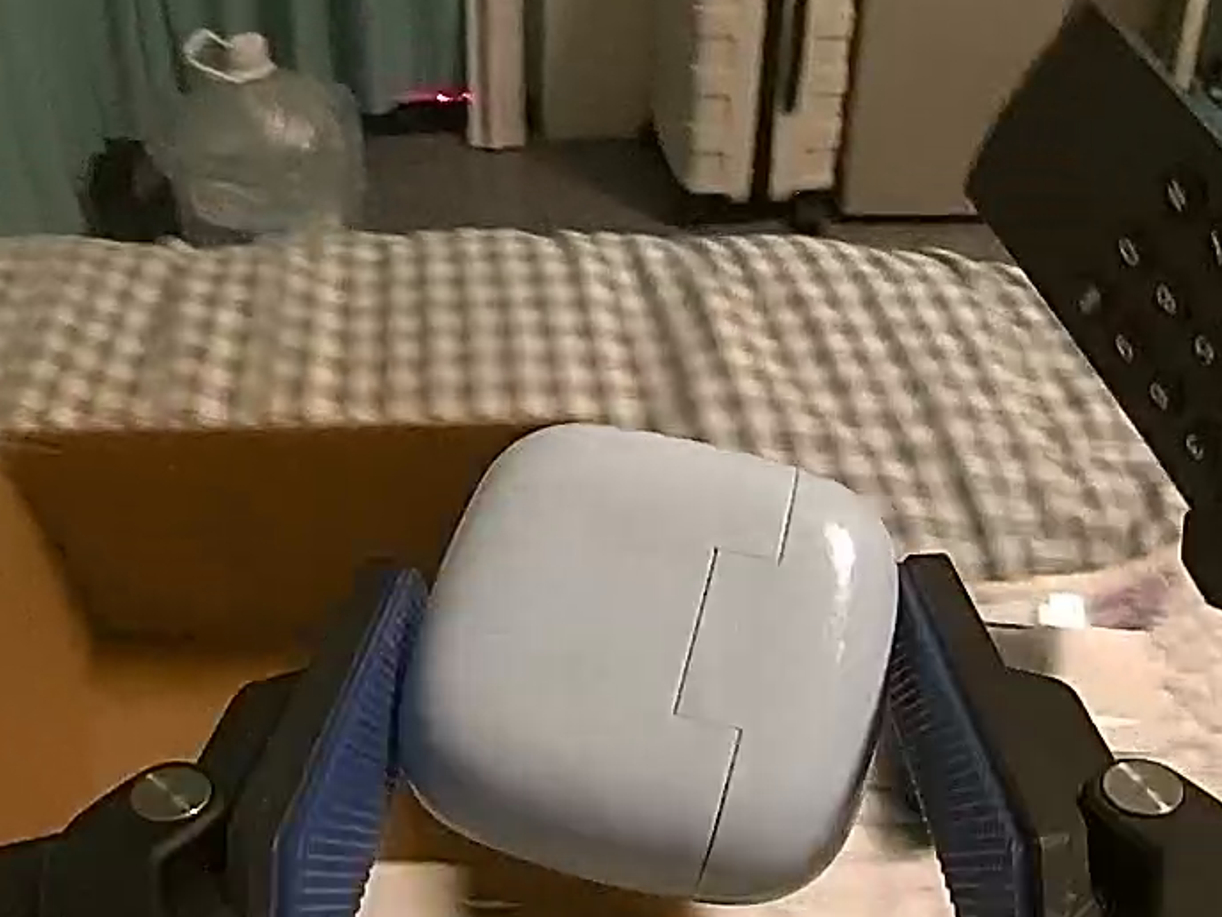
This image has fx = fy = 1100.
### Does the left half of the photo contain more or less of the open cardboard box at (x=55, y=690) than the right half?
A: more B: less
A

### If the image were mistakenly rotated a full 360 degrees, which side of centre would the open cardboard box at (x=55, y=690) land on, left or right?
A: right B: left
B

